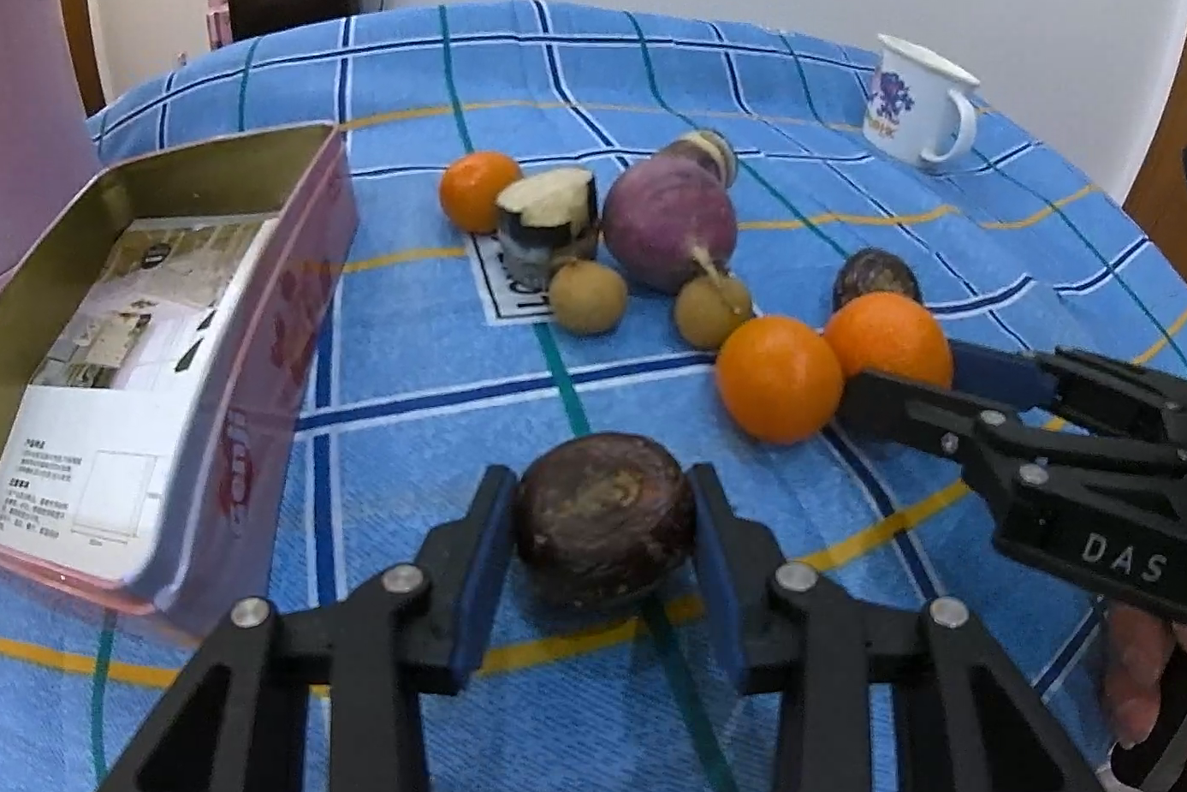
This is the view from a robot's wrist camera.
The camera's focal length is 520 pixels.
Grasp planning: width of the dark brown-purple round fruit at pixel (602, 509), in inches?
I'd estimate 1.5 inches.
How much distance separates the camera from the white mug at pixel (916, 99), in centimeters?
It's about 33.2 centimeters away.
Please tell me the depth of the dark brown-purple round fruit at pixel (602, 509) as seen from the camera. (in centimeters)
Looks like 10.1 centimeters.
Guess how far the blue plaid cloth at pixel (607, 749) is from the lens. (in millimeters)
Around 89 millimeters.
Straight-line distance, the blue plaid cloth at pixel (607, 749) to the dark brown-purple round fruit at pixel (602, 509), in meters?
Roughly 0.056 meters.
